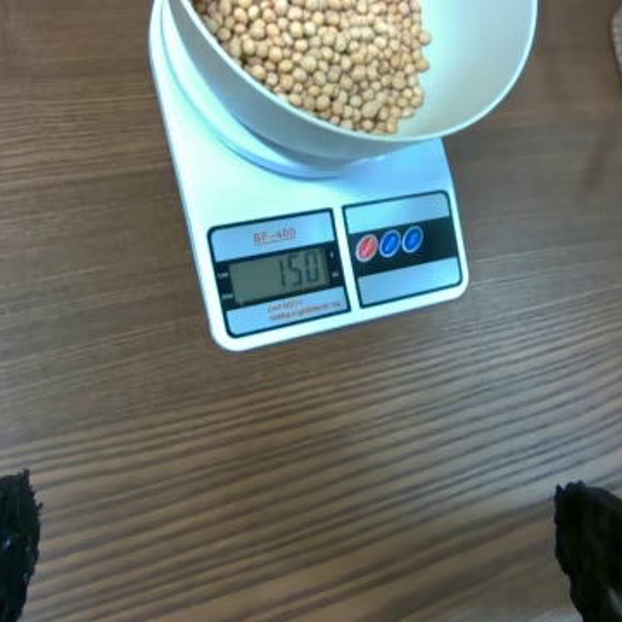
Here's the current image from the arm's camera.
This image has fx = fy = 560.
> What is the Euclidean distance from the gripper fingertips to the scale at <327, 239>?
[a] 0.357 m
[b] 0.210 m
[b]
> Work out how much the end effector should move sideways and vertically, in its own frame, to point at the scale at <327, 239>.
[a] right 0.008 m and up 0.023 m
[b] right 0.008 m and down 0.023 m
[b]
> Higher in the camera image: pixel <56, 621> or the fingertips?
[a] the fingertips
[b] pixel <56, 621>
[a]
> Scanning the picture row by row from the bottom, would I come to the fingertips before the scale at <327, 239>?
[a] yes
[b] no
[a]
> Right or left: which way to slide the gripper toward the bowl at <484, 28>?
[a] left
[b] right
[b]
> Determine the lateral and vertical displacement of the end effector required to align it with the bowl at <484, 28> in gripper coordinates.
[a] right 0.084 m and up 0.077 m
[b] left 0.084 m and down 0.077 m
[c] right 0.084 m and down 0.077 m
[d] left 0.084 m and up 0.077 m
[a]
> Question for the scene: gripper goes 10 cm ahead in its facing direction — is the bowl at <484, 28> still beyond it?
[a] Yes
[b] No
[a]
